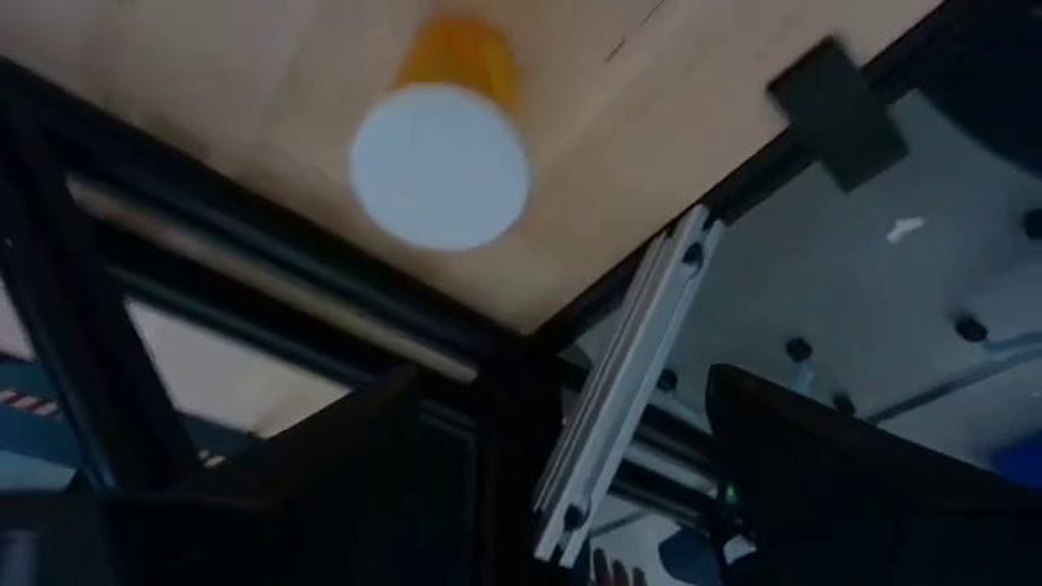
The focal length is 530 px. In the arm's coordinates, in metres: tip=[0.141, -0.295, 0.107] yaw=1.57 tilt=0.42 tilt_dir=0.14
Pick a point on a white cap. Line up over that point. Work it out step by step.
White cap: pixel (435, 155)
Where the gripper would land: (531, 126)
Gap right in the picture: about -0.028 m
Gap up in the picture: about 0.026 m (as if seen from straight overhead; perspective puts the point's pixel below the landing spot)
Picture right, in the arm's axes = (cos(yaw), sin(yaw)) = (cos(1.57), sin(1.57)) = (0.001, 1.000)
Picture up, in the arm's axes = (-sin(yaw), cos(yaw)) = (-1.000, 0.001)
Move = gap right * picture right + gap up * picture up = -0.028 * (0.001, 1.000) + 0.026 * (-1.000, 0.001) = (-0.026, -0.028) m
New position = tip + move = (0.141, -0.295) + (-0.026, -0.028) = (0.115, -0.323) m
Length of the move = sqrt((-0.026)^2 + (-0.028)^2) = 0.038 m
Lined up to begin with (within 0.02 m)? 0.038 >= 0.02, so no
